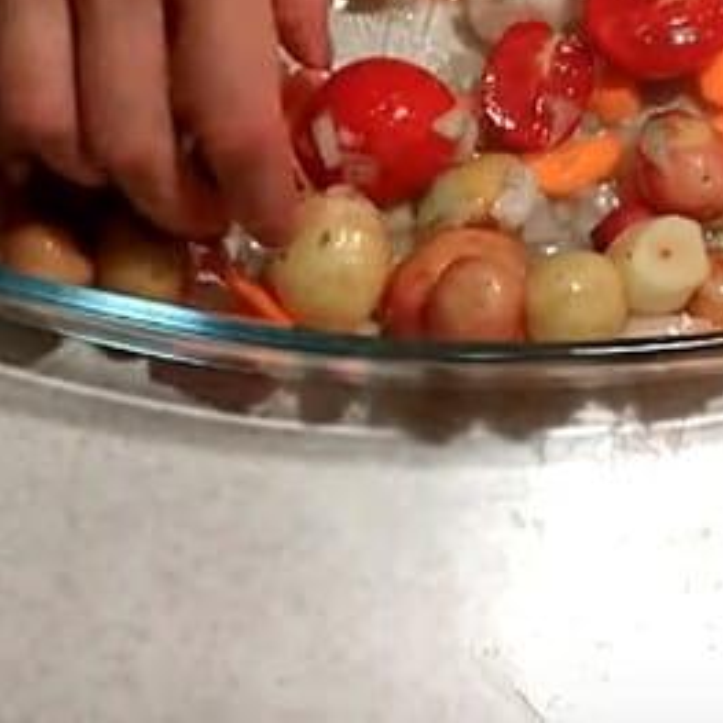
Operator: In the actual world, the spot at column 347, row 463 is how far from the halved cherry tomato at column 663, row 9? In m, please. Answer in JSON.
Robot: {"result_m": 0.150}
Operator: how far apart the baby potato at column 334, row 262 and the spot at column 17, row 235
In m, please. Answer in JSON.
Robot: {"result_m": 0.084}
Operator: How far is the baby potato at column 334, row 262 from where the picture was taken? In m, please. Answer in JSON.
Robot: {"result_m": 0.907}
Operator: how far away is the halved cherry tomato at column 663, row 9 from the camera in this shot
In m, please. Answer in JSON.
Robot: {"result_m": 0.943}
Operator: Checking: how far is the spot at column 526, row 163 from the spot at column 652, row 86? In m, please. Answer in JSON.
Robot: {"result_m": 0.045}
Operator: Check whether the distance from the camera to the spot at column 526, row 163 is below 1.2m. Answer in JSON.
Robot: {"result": true}
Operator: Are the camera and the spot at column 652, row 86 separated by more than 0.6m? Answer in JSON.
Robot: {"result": true}
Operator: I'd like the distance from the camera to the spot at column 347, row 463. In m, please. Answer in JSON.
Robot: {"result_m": 0.937}
